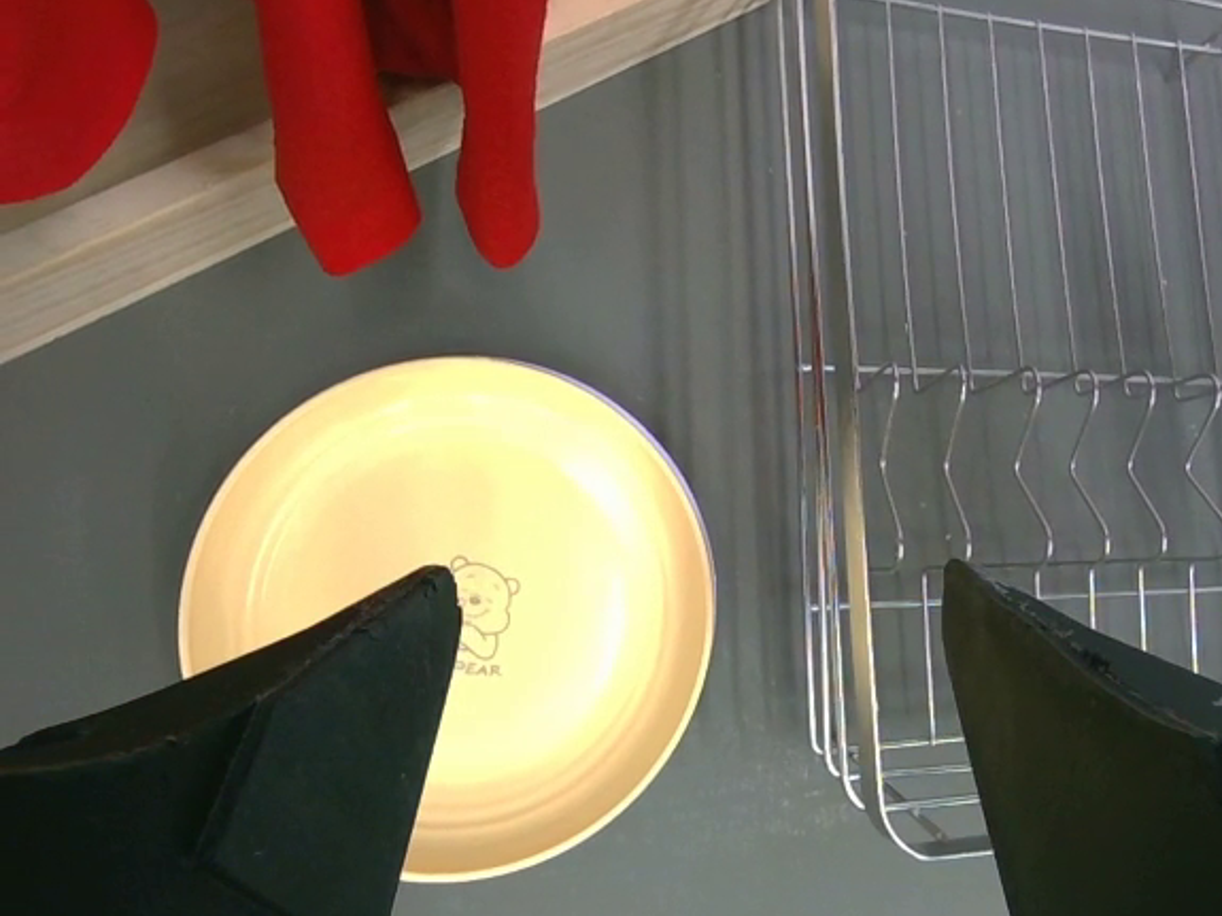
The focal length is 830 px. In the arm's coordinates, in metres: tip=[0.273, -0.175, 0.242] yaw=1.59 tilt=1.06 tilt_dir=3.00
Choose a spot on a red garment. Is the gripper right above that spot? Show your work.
Red garment: pixel (77, 24)
Going straight down, the gripper lands at: (564, 603)
Gap right in the picture: about -0.115 m
Gap up in the picture: about 0.102 m
Picture right, in the arm's axes = (cos(yaw), sin(yaw)) = (cos(1.59), sin(1.59)) = (-0.019, 1.000)
Picture up, in the arm's axes = (-sin(yaw), cos(yaw)) = (-1.000, -0.019)
Move = gap right * picture right + gap up * picture up = -0.115 * (-0.019, 1.000) + 0.102 * (-1.000, -0.019) = (-0.100, -0.117) m
Target = tip + move = (0.273, -0.175) + (-0.100, -0.117) = (0.173, -0.292) m
Distance to move = sqrt((-0.100)^2 + (-0.117)^2) = 0.154 m
Lined up (within 0.02 m)? 0.154 >= 0.02, so no
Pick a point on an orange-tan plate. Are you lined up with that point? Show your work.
Orange-tan plate: pixel (498, 470)
Going straight down, the gripper lands at: (564, 603)
Gap right in the picture: about -0.029 m
Gap up in the picture: about 0.056 m
Picture right, in the arm's axes = (cos(yaw), sin(yaw)) = (cos(1.59), sin(1.59)) = (-0.019, 1.000)
Picture up, in the arm's axes = (-sin(yaw), cos(yaw)) = (-1.000, -0.019)
Move = gap right * picture right + gap up * picture up = -0.029 * (-0.019, 1.000) + 0.056 * (-1.000, -0.019) = (-0.055, -0.030) m
Target = tip + move = (0.273, -0.175) + (-0.055, -0.030) = (0.218, -0.205) m
Distance to move = sqrt((-0.055)^2 + (-0.030)^2) = 0.063 m
Lined up (within 0.02 m)? 0.063 >= 0.02, so no
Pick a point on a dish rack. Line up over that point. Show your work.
Dish rack: pixel (1059, 205)
Going straight down, the gripper lands at: (564, 603)
Gap right in the picture: about 0.265 m
Gap up in the picture: about 0.216 m
Picture right, in the arm's axes = (cos(yaw), sin(yaw)) = (cos(1.59), sin(1.59)) = (-0.019, 1.000)
Picture up, in the arm's axes = (-sin(yaw), cos(yaw)) = (-1.000, -0.019)
Move = gap right * picture right + gap up * picture up = 0.265 * (-0.019, 1.000) + 0.216 * (-1.000, -0.019) = (-0.221, 0.261) m
Target = tip + move = (0.273, -0.175) + (-0.221, 0.261) = (0.052, 0.086) m
Distance to move = sqrt((-0.221)^2 + 0.261^2) = 0.342 m
Lined up to begin with (within 0.02 m)? 0.342 >= 0.02, so no
